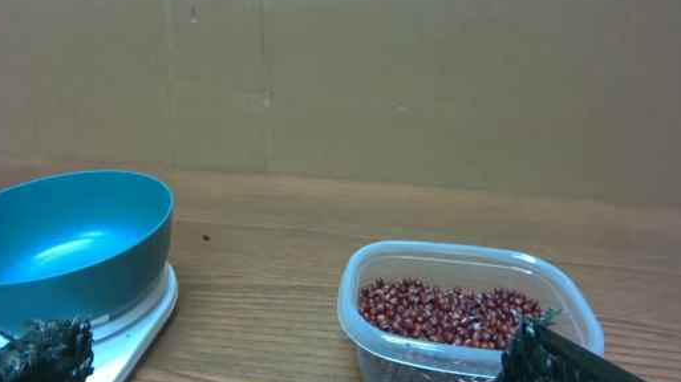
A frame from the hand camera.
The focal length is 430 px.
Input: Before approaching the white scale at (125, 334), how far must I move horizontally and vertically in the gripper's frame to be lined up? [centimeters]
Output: left 13.4 cm / down 16.4 cm
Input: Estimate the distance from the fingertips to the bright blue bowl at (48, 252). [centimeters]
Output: 36.3 cm
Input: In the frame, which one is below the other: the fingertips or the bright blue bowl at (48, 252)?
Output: the fingertips
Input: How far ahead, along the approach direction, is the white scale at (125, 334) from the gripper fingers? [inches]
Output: 6.8 in
